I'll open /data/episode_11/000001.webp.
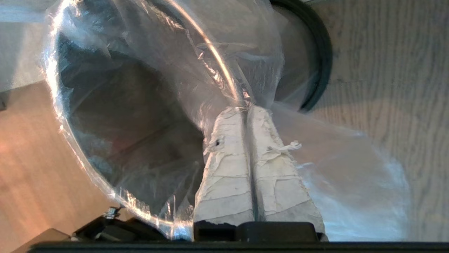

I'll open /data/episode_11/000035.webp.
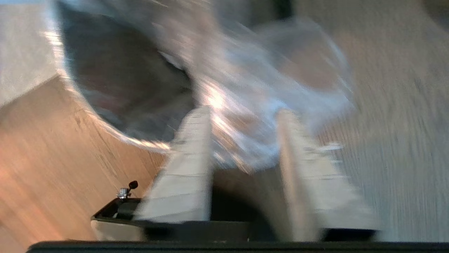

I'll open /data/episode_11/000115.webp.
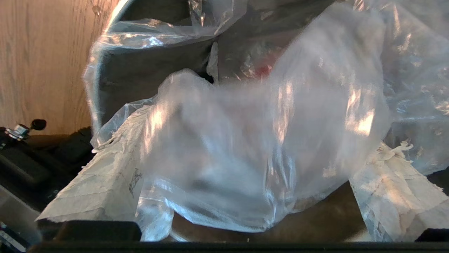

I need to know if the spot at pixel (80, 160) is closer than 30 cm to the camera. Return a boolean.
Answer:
false
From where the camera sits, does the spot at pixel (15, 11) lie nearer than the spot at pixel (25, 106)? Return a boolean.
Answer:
true
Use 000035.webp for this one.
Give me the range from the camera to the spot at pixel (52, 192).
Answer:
122 cm, roughly.
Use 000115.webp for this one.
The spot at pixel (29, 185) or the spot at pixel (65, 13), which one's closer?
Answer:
Closer: the spot at pixel (29, 185)
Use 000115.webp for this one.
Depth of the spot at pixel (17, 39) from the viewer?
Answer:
Maybe 60 cm.
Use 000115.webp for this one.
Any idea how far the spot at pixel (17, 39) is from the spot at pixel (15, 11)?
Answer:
roughly 7 cm
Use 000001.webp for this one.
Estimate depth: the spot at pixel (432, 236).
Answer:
Close to 40 cm.
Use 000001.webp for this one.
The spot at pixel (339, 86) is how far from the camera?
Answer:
38 cm.
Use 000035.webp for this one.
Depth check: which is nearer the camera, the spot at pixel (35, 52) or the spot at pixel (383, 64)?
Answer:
the spot at pixel (383, 64)
